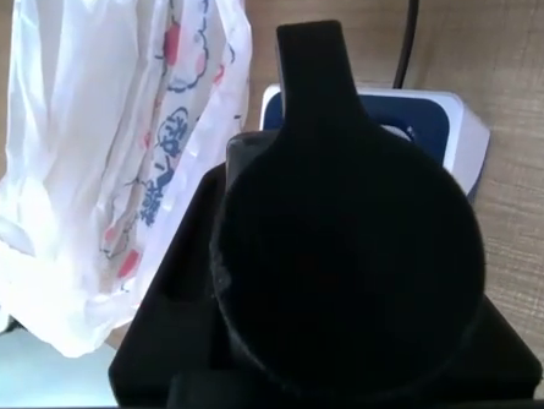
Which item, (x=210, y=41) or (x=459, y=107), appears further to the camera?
(x=210, y=41)

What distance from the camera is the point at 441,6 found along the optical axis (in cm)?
22.1

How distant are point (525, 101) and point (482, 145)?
0.037 metres

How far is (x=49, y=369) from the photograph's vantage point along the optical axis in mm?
1750

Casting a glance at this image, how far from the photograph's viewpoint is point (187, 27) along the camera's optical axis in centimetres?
32.1

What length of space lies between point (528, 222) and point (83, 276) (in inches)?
13.04

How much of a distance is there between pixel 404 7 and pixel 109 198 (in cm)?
27.8

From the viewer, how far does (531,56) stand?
197mm

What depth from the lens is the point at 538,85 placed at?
0.194 meters

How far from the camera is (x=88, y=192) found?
0.362 m

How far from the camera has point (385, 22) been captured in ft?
0.779

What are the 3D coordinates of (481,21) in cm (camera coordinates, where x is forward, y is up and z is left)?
(21.0, 9.6, -10.9)

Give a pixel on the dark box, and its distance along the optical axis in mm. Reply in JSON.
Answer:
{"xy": [426, 121], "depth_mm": 154}

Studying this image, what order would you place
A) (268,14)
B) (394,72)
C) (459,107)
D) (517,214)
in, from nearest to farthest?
(459,107)
(517,214)
(394,72)
(268,14)

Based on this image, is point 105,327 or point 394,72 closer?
point 394,72

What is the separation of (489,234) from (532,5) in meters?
0.114

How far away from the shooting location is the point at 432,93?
0.506 ft

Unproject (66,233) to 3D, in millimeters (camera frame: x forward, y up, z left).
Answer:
(354, -26, 185)
